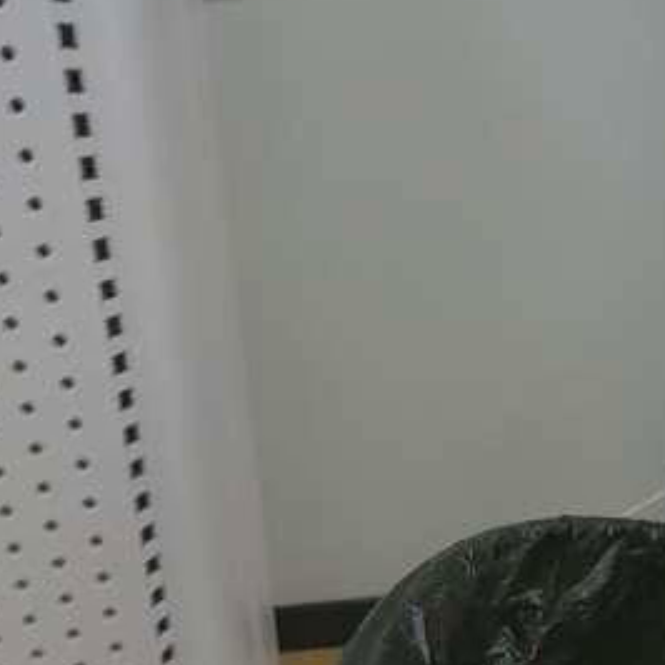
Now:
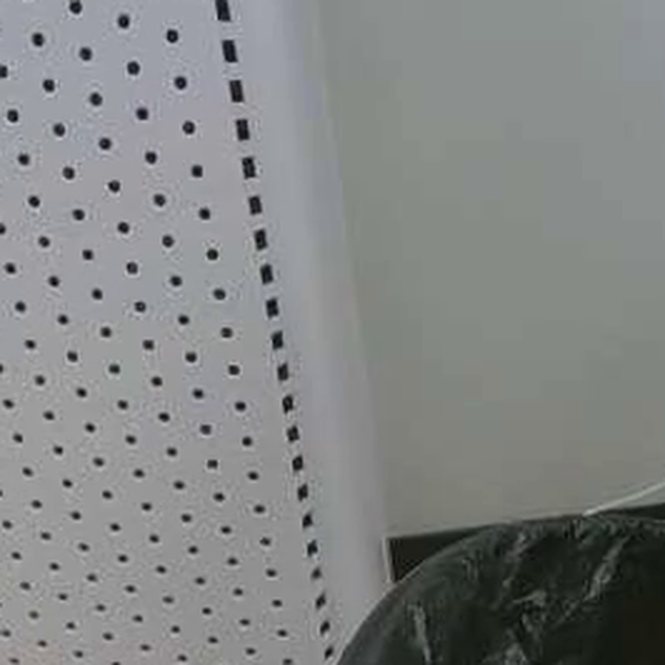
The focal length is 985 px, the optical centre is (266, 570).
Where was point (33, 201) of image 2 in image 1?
out of view
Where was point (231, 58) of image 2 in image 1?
[76, 89]
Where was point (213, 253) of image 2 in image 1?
[52, 295]
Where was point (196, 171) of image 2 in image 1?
[34, 203]
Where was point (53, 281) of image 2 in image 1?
out of view
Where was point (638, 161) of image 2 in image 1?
[543, 237]
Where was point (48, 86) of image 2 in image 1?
out of view
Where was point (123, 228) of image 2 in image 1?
out of view
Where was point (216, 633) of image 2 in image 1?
out of view
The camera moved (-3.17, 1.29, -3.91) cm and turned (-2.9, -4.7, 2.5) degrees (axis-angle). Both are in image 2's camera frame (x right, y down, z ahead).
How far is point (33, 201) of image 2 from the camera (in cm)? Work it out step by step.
In image 1: out of view, so can't triangulate
Depth ≈ 39.2 cm
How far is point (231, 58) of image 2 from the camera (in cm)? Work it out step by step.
In image 1: (76, 89)
Lens distortion: small
With the camera's turn undone = (76, 89) rotated by (2.9, 4.7, -2.5) degrees = (133, 40)
Shift in x = 133 − 231 = -98 px
Pixels from centre = 133 − 266 = -133 px
Depth = (focal length × move right − pixels from centre × move ahead) ÷ shift = (985 × (-3.17) − (-133) × (-3.91)) ÷ (-98) = (-3122.45 − 520.03) ÷ (-98) = -3642.48 ÷ (-98) = 37.2 cm
